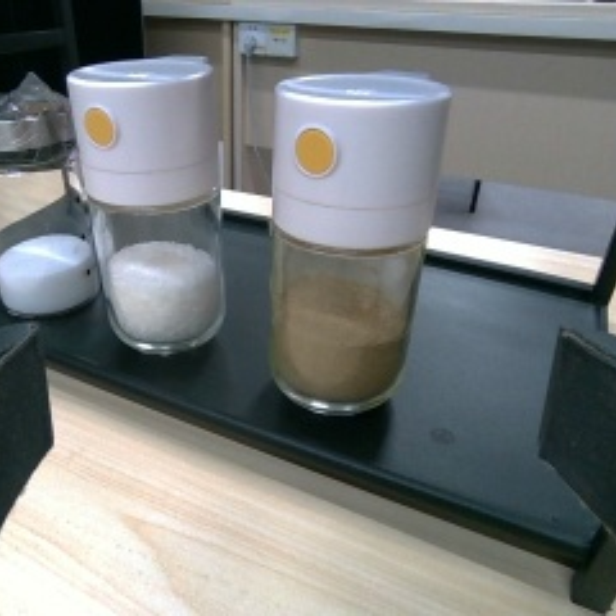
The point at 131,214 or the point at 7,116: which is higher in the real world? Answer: point at 7,116
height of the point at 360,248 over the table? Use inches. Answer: 3.7
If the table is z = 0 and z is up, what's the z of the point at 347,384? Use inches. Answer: 1.3
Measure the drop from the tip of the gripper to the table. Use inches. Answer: 4.4
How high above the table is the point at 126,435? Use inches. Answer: 0.0
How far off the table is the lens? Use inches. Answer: 7.0
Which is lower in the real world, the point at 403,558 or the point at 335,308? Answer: point at 403,558
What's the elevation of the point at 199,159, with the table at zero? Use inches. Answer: 4.3
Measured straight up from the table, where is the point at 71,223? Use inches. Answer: 2.4
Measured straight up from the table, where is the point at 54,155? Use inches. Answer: 3.9
